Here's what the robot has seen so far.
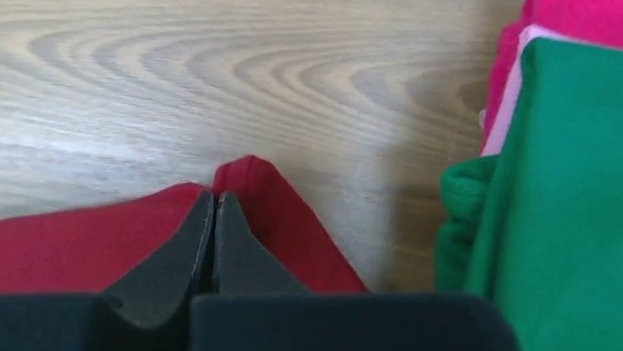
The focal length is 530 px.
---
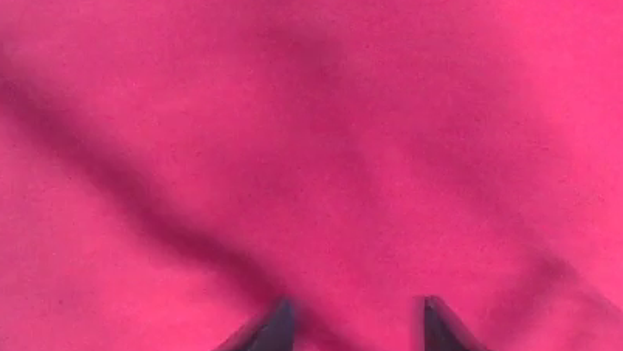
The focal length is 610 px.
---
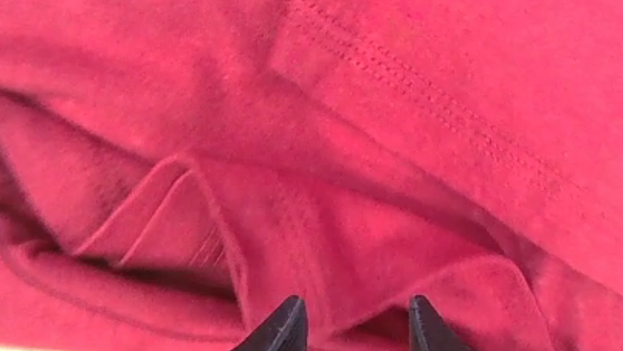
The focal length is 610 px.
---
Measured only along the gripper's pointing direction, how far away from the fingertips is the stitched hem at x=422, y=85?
About 7.4 cm
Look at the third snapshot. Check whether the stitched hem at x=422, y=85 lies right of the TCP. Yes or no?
Yes
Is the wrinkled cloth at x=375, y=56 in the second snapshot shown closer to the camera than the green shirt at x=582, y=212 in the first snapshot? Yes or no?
No
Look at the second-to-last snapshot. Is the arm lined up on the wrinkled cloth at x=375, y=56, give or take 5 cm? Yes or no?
Yes
